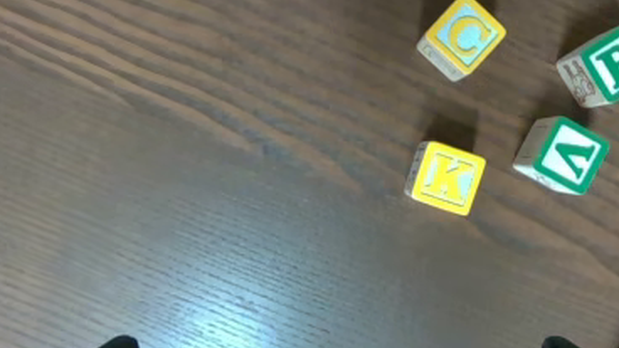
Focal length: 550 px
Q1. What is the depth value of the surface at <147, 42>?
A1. Maybe 11.8 in.

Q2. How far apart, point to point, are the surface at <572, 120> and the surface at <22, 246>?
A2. I'd say 12.2 in.

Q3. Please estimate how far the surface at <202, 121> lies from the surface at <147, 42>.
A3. roughly 2.1 in

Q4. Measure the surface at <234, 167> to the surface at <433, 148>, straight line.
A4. The distance is about 4.2 in.

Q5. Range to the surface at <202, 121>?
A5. Roughly 11.8 in from the viewpoint.

